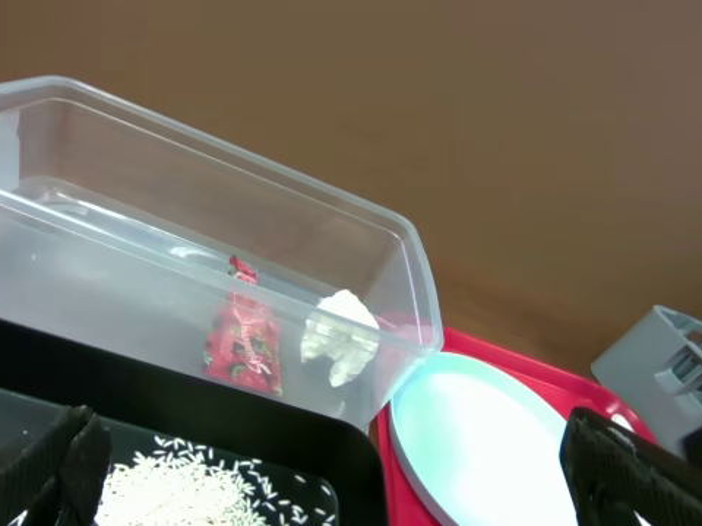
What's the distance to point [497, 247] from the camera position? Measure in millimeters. About 654 millimeters
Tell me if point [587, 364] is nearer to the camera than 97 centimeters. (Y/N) Y
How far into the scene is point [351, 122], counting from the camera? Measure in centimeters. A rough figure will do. About 57 centimeters
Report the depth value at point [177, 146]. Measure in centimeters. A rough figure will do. About 38 centimeters
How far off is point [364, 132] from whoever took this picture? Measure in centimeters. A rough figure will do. About 57 centimeters
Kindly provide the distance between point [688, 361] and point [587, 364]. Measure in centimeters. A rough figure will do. About 12 centimeters
